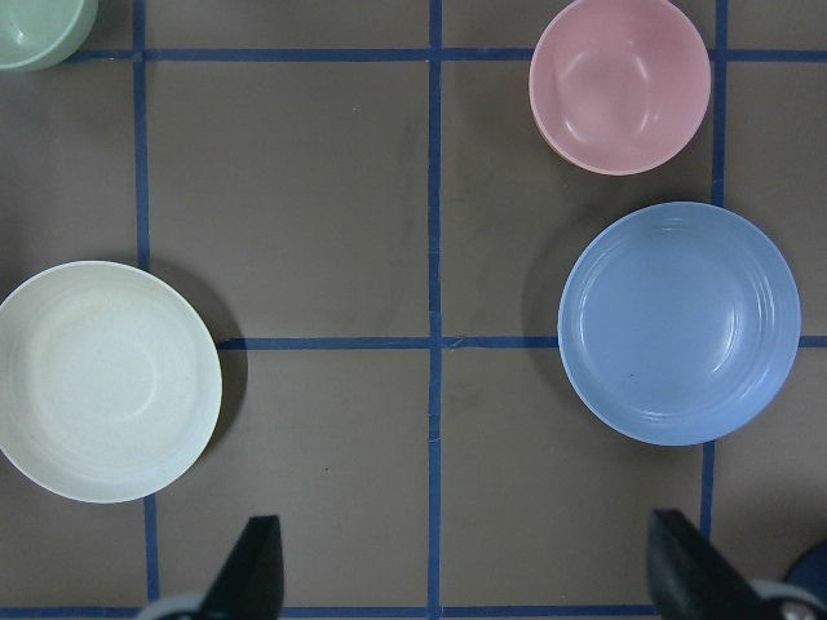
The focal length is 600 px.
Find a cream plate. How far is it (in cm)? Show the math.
Position in the image: (105, 381)
Edge pixels: (111, 262), (111, 503)
Size in the image = 503 - 262 = 241 px
Physical size: about 19.9 cm
Distance = focal length * physical size / size in the image = 600 * 19.9 / 241 = 49.5 cm
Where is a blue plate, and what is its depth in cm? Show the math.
Position in the image: (681, 322)
Edge pixels: (560, 347), (798, 300)
Size in the image = sqrt((798 - 560)^2 + (347 - 300)^2) = 243 px
Physical size: about 19.7 cm
Distance = focal length * physical size / size in the image = 600 * 19.7 / 243 = 48.6 cm
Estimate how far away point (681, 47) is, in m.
0.460
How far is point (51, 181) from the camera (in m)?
0.503
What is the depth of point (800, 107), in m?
0.503
